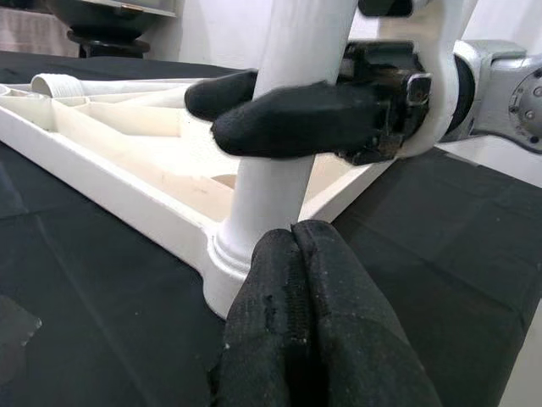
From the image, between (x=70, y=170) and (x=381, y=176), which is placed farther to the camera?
(x=381, y=176)

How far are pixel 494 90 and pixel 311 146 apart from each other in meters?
0.136

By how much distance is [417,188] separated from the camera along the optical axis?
46.7cm

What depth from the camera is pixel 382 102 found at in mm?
142

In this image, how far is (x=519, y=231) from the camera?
0.417 meters

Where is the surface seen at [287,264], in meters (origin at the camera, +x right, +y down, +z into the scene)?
(0.003, 0.013, 0.073)

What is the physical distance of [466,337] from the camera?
0.760 ft

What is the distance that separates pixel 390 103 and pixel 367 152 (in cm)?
2.4

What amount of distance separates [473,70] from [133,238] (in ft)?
0.744

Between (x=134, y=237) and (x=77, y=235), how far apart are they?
0.034 meters

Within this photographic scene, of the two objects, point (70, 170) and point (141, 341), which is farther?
point (70, 170)

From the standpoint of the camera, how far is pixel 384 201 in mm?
403

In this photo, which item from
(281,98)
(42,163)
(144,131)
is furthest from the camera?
(144,131)

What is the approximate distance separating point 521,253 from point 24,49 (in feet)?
5.009

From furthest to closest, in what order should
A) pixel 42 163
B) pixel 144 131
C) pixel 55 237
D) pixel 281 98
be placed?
pixel 144 131, pixel 42 163, pixel 55 237, pixel 281 98

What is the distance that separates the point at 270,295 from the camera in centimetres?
6.4

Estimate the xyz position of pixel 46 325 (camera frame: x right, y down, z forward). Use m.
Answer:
(-0.110, 0.058, 0.166)

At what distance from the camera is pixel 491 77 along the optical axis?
19.3 cm

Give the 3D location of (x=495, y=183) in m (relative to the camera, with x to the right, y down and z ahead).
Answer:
(0.370, -0.034, 0.573)

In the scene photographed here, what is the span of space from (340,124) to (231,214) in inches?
2.75

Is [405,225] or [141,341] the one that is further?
[405,225]

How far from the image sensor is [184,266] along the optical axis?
214 mm

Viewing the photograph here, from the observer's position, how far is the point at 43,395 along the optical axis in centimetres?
13.9
